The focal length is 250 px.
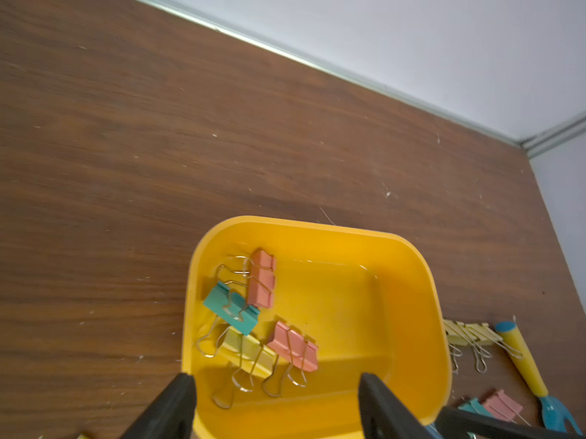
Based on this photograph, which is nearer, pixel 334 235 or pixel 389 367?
pixel 334 235

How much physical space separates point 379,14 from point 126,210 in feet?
1.35

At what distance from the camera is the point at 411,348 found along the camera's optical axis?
0.895 feet

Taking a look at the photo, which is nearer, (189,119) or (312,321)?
(312,321)

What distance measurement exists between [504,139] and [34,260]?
0.82 m

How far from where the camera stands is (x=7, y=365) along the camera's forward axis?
6.29 inches

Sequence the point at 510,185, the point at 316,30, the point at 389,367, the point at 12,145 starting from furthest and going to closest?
the point at 510,185 → the point at 316,30 → the point at 389,367 → the point at 12,145

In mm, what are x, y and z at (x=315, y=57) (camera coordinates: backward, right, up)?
(-423, 34, 245)

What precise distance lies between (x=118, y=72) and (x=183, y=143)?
0.350ft

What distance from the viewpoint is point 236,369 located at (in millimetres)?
220

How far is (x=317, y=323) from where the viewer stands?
270 mm

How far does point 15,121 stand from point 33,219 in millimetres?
96

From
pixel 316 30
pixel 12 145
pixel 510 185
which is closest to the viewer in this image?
pixel 12 145

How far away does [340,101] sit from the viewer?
422mm

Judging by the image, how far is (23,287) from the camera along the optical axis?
179mm

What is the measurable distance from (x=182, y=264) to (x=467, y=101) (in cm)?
56.8

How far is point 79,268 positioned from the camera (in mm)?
199

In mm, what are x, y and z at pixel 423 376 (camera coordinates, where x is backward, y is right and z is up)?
(-255, 132, -151)

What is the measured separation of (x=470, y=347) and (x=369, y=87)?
1.367 feet

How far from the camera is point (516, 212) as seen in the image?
0.53 metres

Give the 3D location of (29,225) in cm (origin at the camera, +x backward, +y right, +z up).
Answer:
(-19.5, -22.8, -0.4)

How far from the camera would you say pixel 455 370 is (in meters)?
0.33
